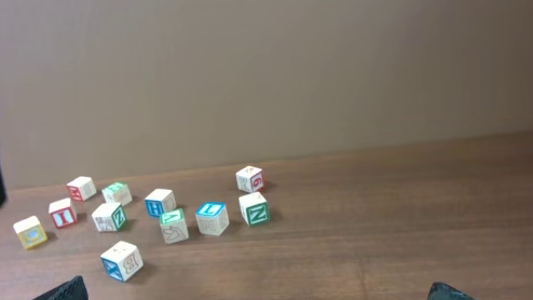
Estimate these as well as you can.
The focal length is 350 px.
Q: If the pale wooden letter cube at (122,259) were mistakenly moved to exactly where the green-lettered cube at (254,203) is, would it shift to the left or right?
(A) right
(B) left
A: A
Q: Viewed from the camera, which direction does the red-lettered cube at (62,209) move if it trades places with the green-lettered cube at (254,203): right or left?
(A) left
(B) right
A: B
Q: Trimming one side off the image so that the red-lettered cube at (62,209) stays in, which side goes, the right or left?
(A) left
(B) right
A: B
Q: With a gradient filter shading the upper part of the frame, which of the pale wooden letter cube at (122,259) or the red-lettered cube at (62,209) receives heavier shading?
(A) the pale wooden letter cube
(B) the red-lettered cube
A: B
